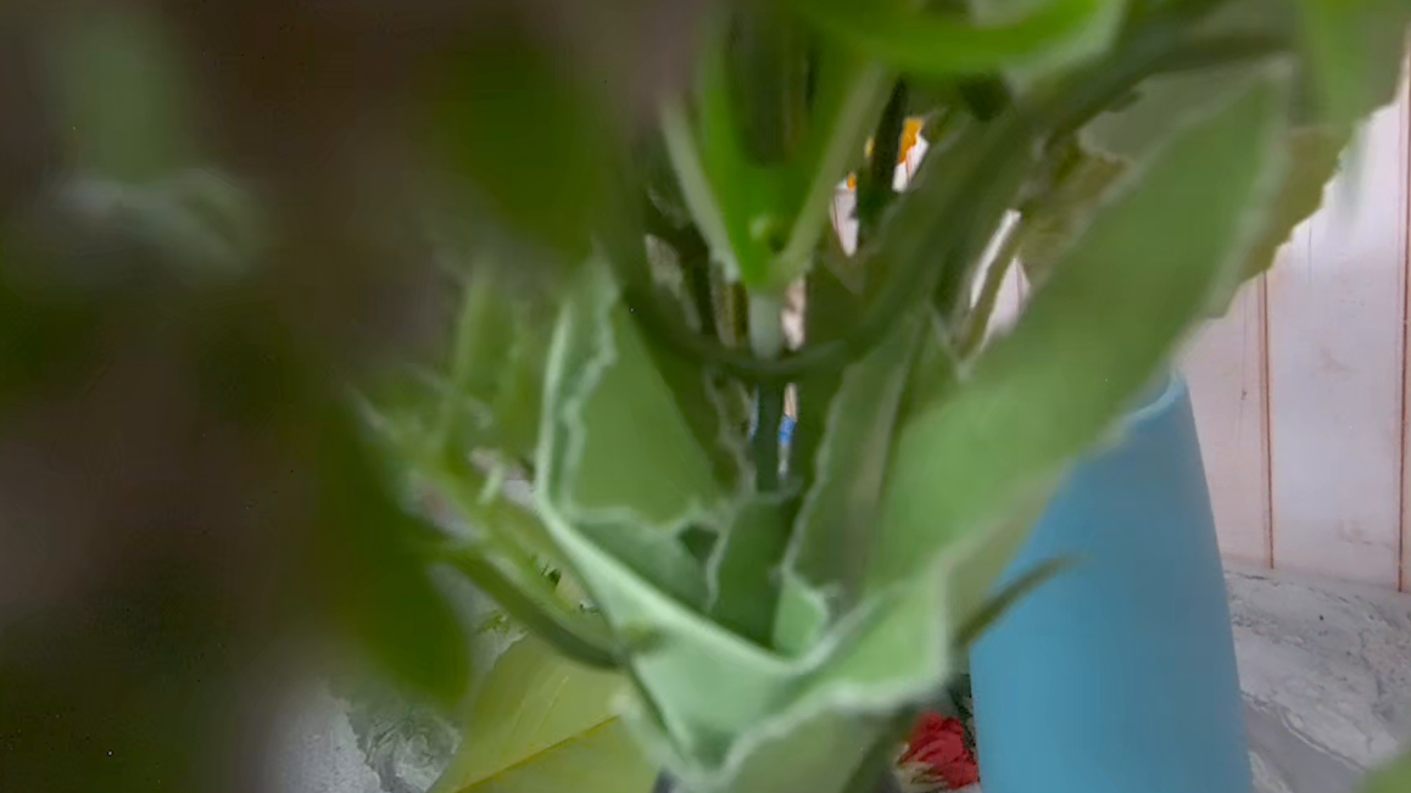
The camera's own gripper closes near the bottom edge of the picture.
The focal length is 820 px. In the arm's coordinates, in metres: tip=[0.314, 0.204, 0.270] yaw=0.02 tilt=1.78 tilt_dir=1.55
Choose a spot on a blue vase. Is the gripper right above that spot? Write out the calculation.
Blue vase: pixel (1109, 698)
Where the gripper would land: below the image
Offset right in the image ≈ 0.086 m
Offset up in the image ≈ 0.131 m
Image right, in the arm's axes = (cos(yaw), sin(yaw)) = (cos(0.02), sin(0.02)) = (1.000, 0.020)
Image up, in the arm's axes = (-sin(yaw), cos(yaw)) = (-0.020, 1.000)
Move = offset right × image right + offset up × image up = 0.086 × (1.000, 0.020) + 0.131 × (-0.020, 1.000) = (0.083, 0.133) m
Goal = tip + move = (0.314, 0.204) + (0.083, 0.133) = (0.397, 0.337) m
Length of the move = √(0.083² + 0.133²) = 0.157 m
Lined up (within 0.02 m)? 0.157 ≥ 0.02, so no
